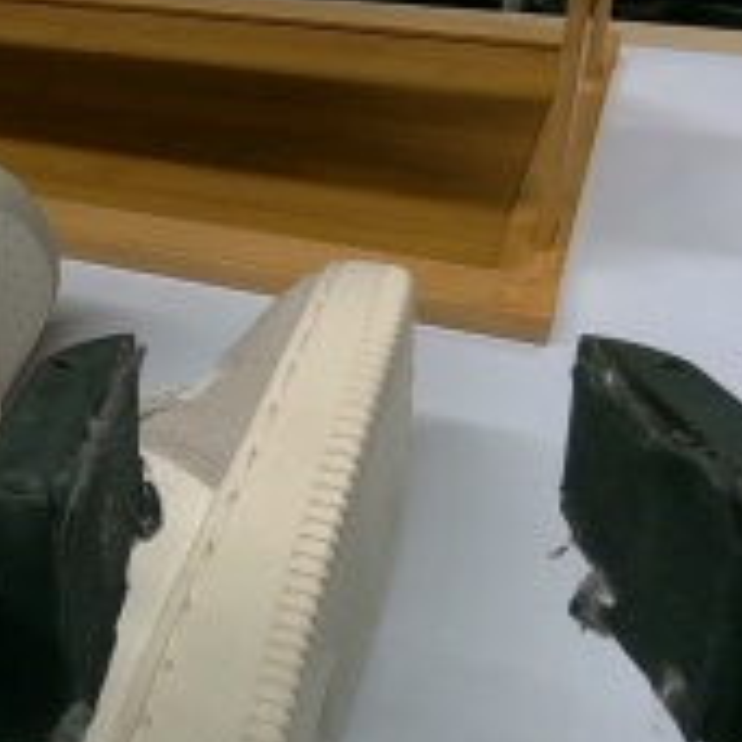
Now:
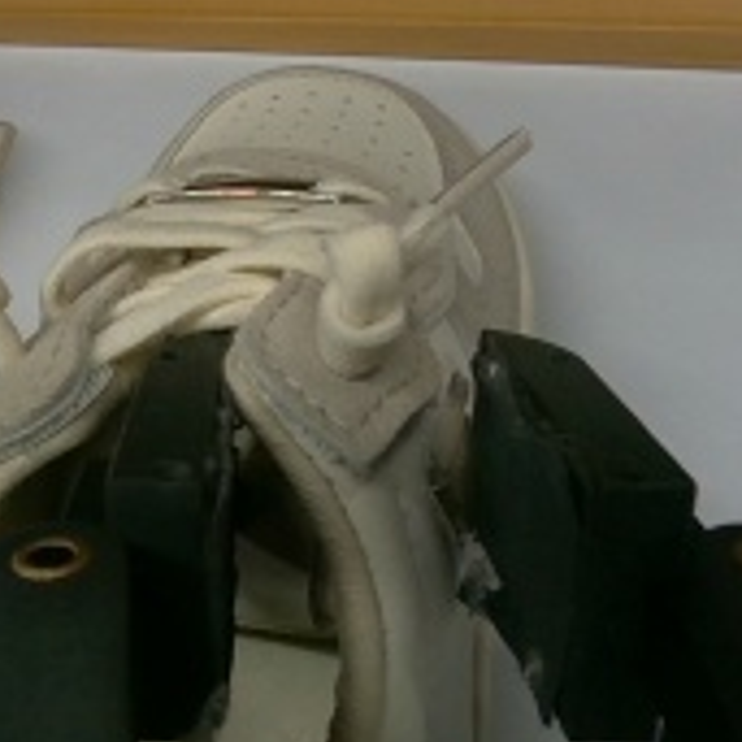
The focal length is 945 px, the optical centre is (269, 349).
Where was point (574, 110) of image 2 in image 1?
[172, 307]
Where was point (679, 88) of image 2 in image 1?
[241, 302]
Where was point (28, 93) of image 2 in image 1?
out of view
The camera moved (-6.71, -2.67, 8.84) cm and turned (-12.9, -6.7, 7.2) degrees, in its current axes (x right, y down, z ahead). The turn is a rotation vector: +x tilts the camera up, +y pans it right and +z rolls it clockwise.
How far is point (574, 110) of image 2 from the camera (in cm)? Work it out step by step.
Match in image 1: (172, 307)
Lens distortion: small
With the camera's turn undone = (172, 307) rotated by (12.9, 6.7, -7.2) degrees = (263, 95)
Shift in x = 263 - 574 = -311 px
Pixels from centre = 263 - 269 = -6 px
Depth = (focal length * move right - pixels from centre * move ahead) / shift = (945 * (-6.71) - (-6) * 8.84) / (-311) = (-6340.95 - (-53.04)) / (-311) = -6287.91 / (-311) = 20.2 cm
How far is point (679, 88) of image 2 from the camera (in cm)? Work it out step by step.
Match in image 1: (241, 302)
Lens distortion: small
With the camera's turn undone = (241, 302) rotated by (12.9, 6.7, -7.2) degrees = (333, 79)
Shift in x = 333 - 679 = -346 px
Pixels from centre = 333 - 269 = 64 px
Depth = (focal length * move right - pixels from centre * move ahead) / shift = (945 * (-6.71) - 64 * 8.84) / (-346) = (-6340.95 - 565.76) / (-346) = -6906.71 / (-346) = 20.0 cm
